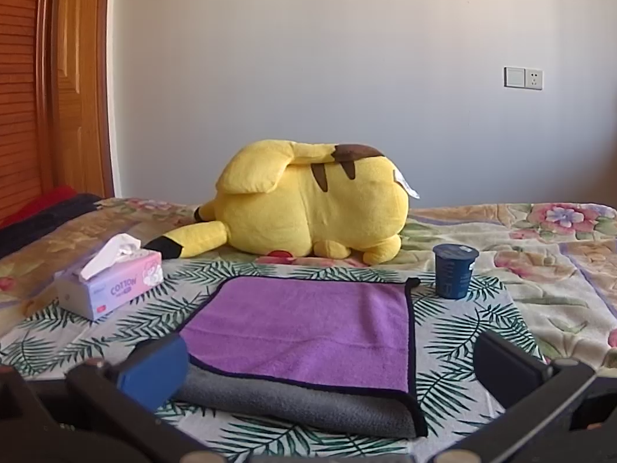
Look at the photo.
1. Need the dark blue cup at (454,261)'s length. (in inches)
3in.
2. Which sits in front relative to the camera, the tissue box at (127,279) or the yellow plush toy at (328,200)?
The tissue box.
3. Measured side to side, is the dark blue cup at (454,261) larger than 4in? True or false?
False.
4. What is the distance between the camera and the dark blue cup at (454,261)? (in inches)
23in.
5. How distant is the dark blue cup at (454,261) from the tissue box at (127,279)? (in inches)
18in.
